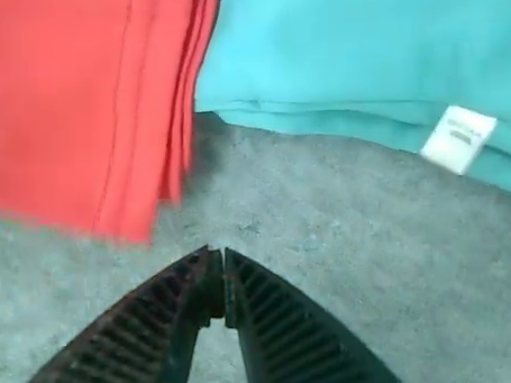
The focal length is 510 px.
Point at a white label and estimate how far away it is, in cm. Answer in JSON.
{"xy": [457, 138], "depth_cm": 15.0}
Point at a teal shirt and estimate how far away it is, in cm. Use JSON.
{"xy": [401, 34], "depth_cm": 13.6}
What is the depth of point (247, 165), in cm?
18.0
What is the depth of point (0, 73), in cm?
16.6
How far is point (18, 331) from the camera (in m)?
0.209
